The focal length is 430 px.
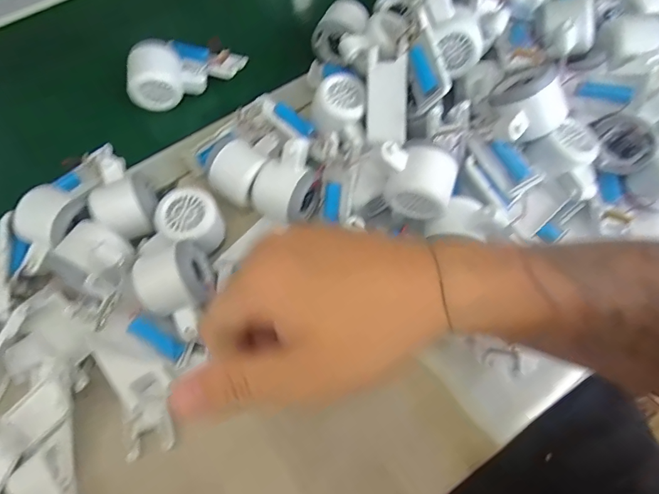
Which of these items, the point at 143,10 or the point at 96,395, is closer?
the point at 96,395

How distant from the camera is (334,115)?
44.1 cm

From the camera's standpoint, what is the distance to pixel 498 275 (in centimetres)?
21.2

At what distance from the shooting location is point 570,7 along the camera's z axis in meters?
0.462

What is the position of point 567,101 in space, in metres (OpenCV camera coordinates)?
(0.226, -0.138, 0.410)

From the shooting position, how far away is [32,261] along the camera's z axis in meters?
0.403

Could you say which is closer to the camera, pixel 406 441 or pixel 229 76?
pixel 406 441

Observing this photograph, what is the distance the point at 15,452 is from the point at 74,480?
0.058 m

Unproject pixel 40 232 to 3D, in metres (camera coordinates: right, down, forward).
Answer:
(-0.278, -0.014, 0.414)

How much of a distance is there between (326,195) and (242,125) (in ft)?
0.437

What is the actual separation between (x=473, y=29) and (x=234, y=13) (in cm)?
81.1

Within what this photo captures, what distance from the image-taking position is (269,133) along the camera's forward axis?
0.454m

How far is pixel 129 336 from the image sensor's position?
0.362 meters

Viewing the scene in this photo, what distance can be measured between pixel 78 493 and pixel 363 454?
0.232 m

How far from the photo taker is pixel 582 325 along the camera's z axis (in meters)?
0.219

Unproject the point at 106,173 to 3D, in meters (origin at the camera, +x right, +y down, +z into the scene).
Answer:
(-0.218, -0.072, 0.421)

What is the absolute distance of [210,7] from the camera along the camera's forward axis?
41.22 inches

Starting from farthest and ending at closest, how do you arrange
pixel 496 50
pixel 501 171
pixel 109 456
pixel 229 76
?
pixel 229 76, pixel 496 50, pixel 501 171, pixel 109 456

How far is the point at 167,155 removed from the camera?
0.472 meters

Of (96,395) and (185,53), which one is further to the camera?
(185,53)

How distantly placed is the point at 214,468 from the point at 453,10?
18.47 inches

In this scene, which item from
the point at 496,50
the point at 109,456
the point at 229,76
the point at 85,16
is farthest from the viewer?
the point at 85,16

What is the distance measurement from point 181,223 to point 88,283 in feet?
0.304
